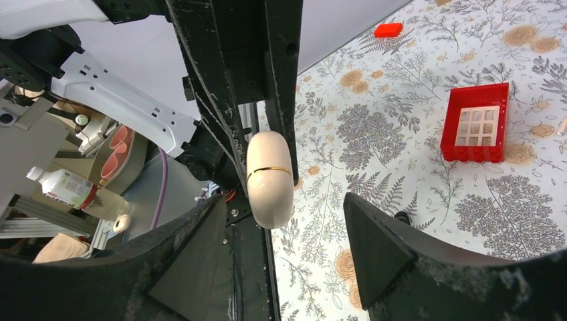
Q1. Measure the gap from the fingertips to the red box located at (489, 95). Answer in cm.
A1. 36.0 centimeters.

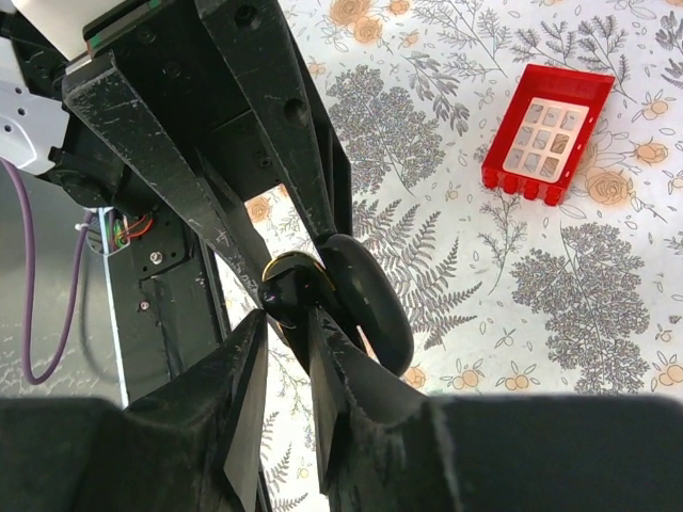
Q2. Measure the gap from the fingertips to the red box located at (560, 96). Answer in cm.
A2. 35.7 centimeters.

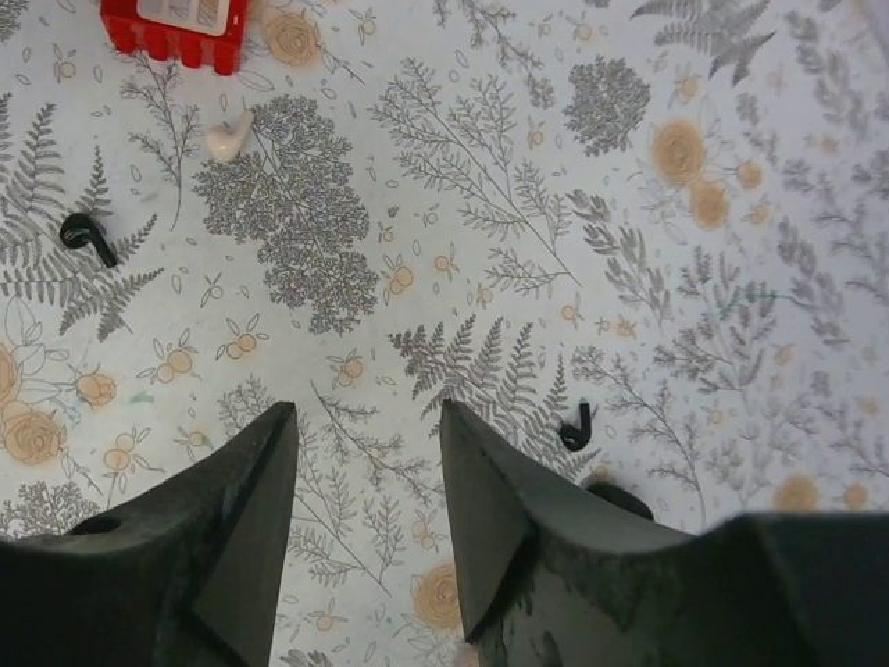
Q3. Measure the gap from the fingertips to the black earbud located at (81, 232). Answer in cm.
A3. 21.6 centimeters.

